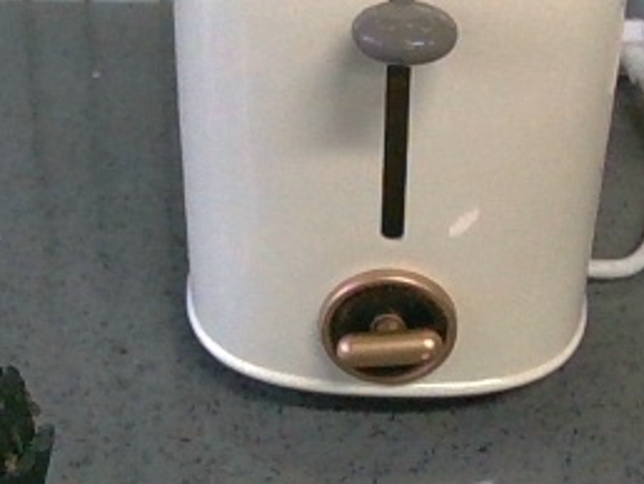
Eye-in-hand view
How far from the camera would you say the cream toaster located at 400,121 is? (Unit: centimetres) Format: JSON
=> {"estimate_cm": 25.3}
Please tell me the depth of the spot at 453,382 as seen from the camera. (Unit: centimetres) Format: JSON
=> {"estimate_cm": 30.6}
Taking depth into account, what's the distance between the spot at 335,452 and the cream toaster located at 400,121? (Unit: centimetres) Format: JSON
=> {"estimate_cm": 11.0}
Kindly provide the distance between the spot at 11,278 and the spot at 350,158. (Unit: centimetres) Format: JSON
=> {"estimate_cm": 17.8}
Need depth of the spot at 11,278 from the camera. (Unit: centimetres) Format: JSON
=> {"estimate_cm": 38.3}
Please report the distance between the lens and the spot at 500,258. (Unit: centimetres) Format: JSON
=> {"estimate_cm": 28.2}
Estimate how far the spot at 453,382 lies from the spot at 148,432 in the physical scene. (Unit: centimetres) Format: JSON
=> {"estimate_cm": 9.5}
